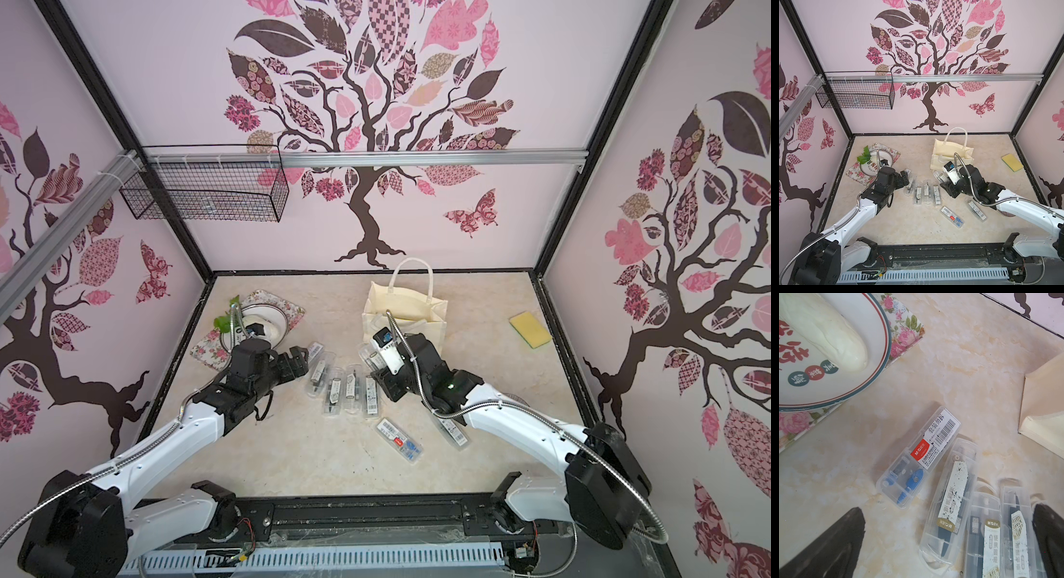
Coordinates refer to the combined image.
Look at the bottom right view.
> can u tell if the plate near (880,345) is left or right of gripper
left
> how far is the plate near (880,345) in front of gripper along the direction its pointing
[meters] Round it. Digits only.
0.19
